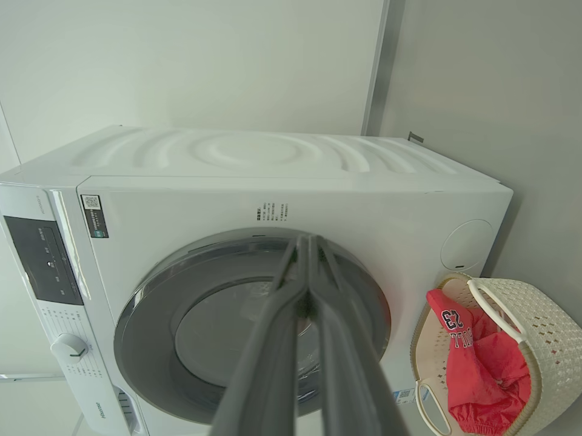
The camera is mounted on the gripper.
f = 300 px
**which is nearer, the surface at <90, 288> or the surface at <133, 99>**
Comparing the surface at <90, 288> with the surface at <133, 99>, the nearer to the camera is the surface at <90, 288>.

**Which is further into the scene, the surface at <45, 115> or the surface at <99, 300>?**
Given the surface at <45, 115> and the surface at <99, 300>, the farther one from the lens is the surface at <45, 115>.

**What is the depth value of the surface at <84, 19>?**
The picture puts the surface at <84, 19> at a depth of 714 mm.

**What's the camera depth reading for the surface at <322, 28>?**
The scene depth at the surface at <322, 28> is 779 mm.

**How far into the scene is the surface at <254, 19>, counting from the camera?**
The z-distance from the camera to the surface at <254, 19> is 760 mm.

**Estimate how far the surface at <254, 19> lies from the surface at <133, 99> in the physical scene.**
The segment joining the surface at <133, 99> and the surface at <254, 19> has a length of 384 mm.

